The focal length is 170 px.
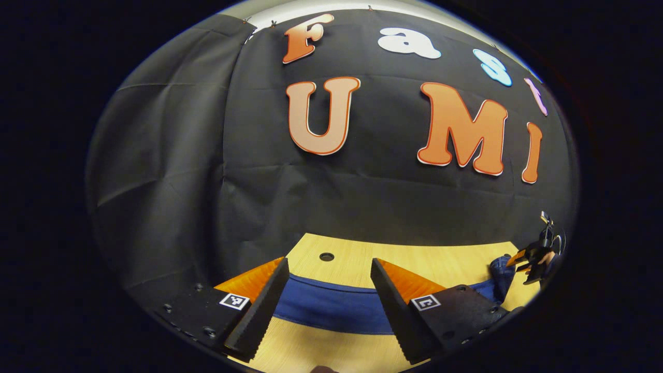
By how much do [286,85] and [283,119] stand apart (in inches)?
6.64

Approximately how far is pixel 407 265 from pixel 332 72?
872mm

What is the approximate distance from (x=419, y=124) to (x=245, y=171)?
2.278 ft

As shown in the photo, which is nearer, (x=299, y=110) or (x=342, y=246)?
(x=299, y=110)

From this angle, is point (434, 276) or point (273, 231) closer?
point (434, 276)

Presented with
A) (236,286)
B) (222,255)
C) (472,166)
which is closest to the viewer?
(236,286)

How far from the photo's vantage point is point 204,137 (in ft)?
1.553

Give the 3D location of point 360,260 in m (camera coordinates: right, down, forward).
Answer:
(0.113, 0.312, 0.597)

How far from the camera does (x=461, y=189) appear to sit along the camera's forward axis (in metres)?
0.478

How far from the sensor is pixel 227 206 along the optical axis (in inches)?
25.26

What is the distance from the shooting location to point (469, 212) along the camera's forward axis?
50.5 centimetres

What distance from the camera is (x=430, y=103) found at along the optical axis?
39.0 cm

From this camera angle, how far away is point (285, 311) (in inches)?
12.80

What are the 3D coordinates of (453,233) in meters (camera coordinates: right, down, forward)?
(0.544, 0.215, 0.570)

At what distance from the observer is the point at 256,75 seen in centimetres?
48.4

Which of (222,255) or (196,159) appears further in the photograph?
(222,255)

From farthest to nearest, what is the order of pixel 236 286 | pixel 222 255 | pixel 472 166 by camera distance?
pixel 222 255, pixel 472 166, pixel 236 286

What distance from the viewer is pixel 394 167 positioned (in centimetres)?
52.7

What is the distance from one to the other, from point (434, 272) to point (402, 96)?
0.727 metres

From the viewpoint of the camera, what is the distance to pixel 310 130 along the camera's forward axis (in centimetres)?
57.4

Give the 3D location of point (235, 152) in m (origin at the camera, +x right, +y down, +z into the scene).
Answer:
(-0.409, -0.188, 0.601)

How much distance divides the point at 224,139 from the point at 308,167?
40.5 cm

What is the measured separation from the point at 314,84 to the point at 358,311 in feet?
2.761
